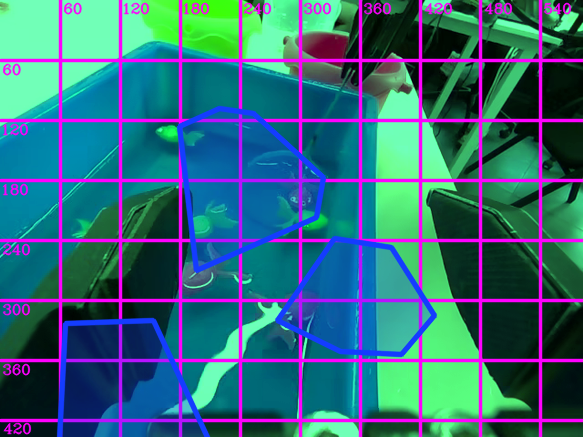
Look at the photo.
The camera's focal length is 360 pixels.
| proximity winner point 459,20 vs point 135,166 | point 135,166 |
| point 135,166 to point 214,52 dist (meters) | 0.134 |
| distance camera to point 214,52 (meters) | 0.328 |
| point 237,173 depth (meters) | 0.286 |
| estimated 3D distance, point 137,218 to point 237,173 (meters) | 0.220 |
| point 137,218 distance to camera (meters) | 0.068 |
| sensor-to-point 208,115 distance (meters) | 0.308 |
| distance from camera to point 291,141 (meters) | 0.301 |
